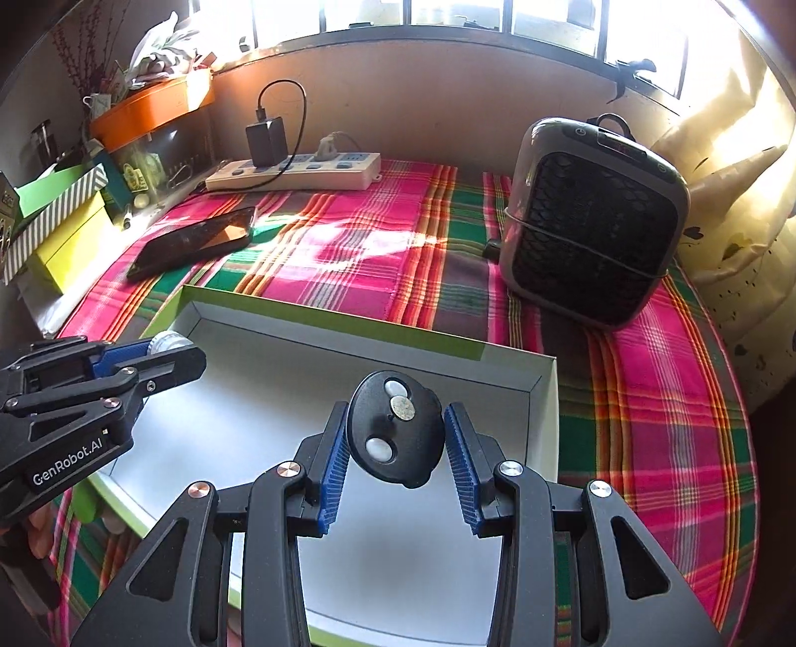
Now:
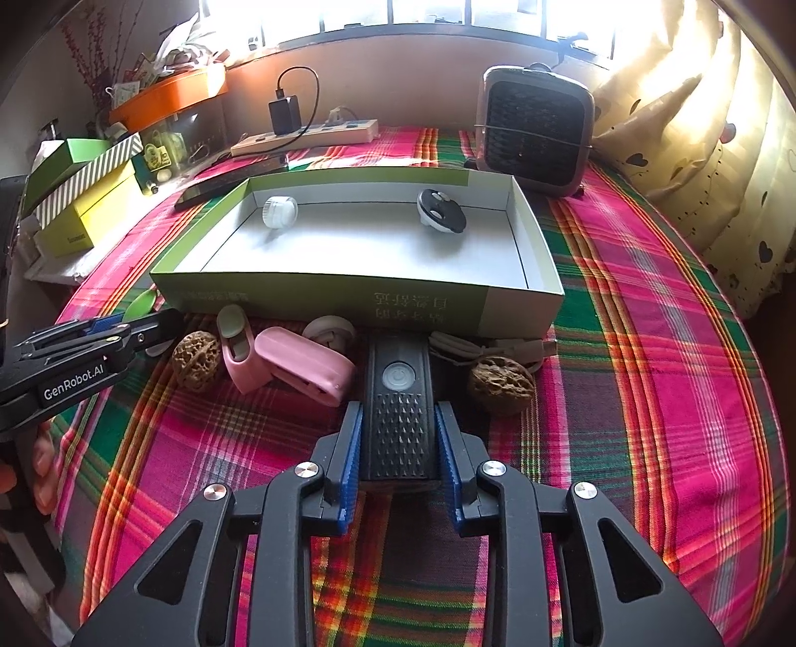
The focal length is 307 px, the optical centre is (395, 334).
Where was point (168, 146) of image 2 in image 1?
[144, 169]
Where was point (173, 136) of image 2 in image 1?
[148, 159]
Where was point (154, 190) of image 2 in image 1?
[127, 224]
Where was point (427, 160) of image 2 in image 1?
[433, 238]
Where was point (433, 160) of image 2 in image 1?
[442, 237]
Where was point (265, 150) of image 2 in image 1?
[242, 187]
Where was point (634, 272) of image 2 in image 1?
[663, 476]
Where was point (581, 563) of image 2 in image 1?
on the gripper
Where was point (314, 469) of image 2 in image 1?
on the gripper
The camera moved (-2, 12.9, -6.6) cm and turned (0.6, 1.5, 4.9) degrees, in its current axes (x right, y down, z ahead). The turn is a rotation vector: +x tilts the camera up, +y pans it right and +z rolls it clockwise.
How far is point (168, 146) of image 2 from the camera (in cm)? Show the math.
In image 1: (144, 169)
Lens distortion: too large to triangulate
Depth by eye ≈ 39.6 cm
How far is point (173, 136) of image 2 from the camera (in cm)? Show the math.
In image 1: (148, 159)
Lens distortion: too large to triangulate
Depth by eye ≈ 38.7 cm
